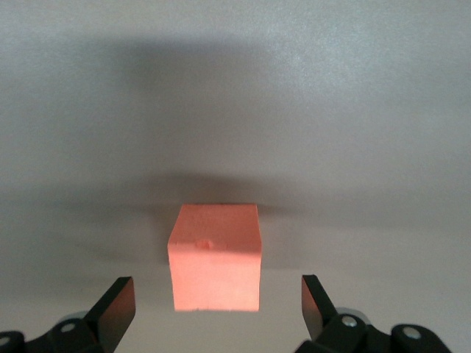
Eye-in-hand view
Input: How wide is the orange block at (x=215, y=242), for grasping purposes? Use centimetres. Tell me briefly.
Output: Roughly 6.0 centimetres.
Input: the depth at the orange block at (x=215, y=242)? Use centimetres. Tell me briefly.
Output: It's roughly 19.7 centimetres from the lens.
